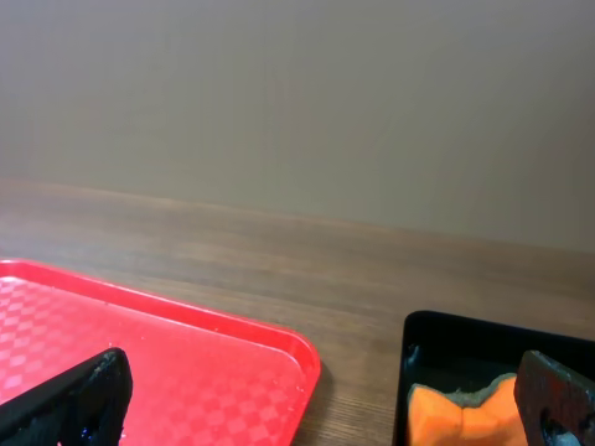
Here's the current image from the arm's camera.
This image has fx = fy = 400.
Q: Can you tell if the surface at (405, 238) is closer to the camera than the surface at (177, 426)? Answer yes or no.
A: No
Q: Range to the surface at (278, 51), in metres? Just the number.
A: 0.562
Q: Pick the farther one: the surface at (429, 206) or the surface at (215, 286).
A: surface at (429, 206)
Q: I'm trying to figure out if the surface at (379, 378) or the surface at (272, 156) is closer to the camera. Which?
A: surface at (379, 378)
Q: The surface at (379, 378) to the surface at (215, 286), how far, in metres? Just the number.
A: 0.212
Q: How far is the surface at (278, 51) from the surface at (405, 238), in metres? Just the number.
A: 0.322
Q: I need the actual distance from the surface at (429, 206) to the surface at (272, 156), not the on-screen one. Measure in metres. Just the number.
A: 0.252
